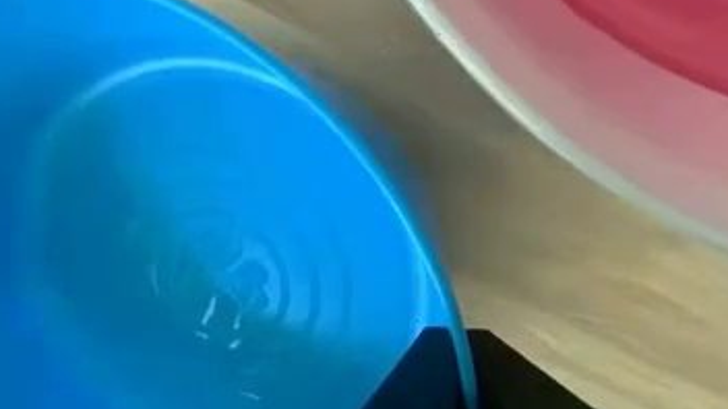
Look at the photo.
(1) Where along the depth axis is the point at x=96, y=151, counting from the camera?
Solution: Roughly 14.1 cm
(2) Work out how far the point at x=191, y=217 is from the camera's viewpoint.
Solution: Roughly 14.3 cm
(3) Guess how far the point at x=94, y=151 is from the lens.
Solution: Roughly 14.1 cm
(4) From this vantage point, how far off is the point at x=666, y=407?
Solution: Roughly 15.1 cm
